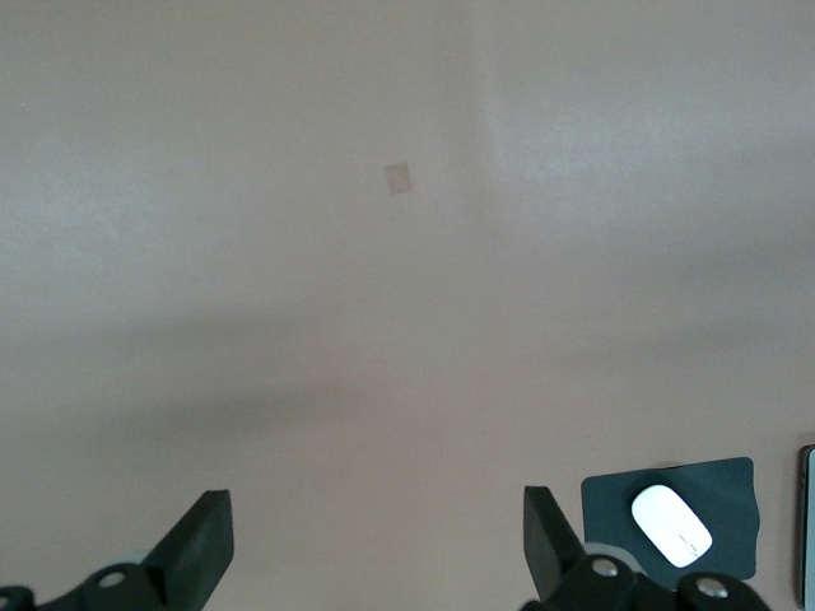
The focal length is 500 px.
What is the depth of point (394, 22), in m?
0.482
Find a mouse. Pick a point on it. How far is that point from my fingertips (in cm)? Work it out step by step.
Where the fingertips would meet: at (380, 497), depth ~ 16.4 cm
Mouse: at (669, 522), depth ~ 55.9 cm
Ahead = object depth - fingertip depth = 55.9 - 16.4 = 39.5 cm
Right of the fingertips ~ 30.5 cm
Down from the fingertips ~ 17.9 cm
Total distance = sqrt(ahead**2 + right**2 + down**2) = sqrt(39.5**2 + 30.5**2 + 17.9**2) = 53.0 cm
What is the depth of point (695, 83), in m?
0.503
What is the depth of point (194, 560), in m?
0.124
